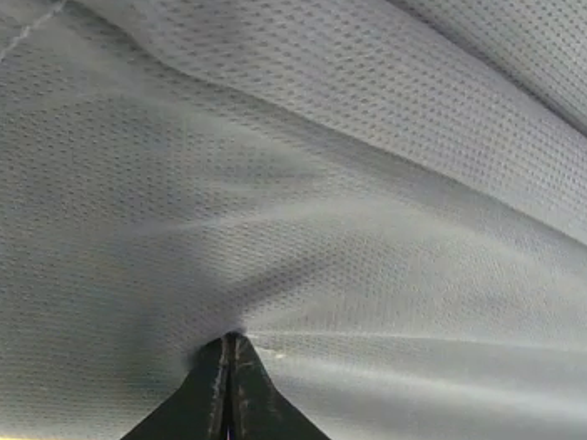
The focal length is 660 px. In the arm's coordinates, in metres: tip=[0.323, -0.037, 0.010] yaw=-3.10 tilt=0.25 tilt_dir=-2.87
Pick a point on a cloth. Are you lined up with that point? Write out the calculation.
Cloth: at (238, 189)
Going straight down, the gripper lands at: (227, 352)
Error right in the image ≈ 0.001 m
Error up in the image ≈ 0.050 m
Image right, in the arm's axes = (cos(yaw), sin(yaw)) = (cos(-3.10), sin(-3.10)) = (-0.999, -0.042)
Image up, in the arm's axes = (-sin(yaw), cos(yaw)) = (0.042, -0.999)
Move = error right × image right + error up × image up = 0.001 × (-0.999, -0.042) + 0.050 × (0.042, -0.999) = (0.001, -0.050) m
Goal = tip + move = (0.323, -0.037) + (0.001, -0.050) = (0.324, -0.087) m
Distance to move = √(0.001² + (-0.050)²) = 0.050 m
Lined up (within 0.02 m)? 0.050 ≥ 0.02, so no
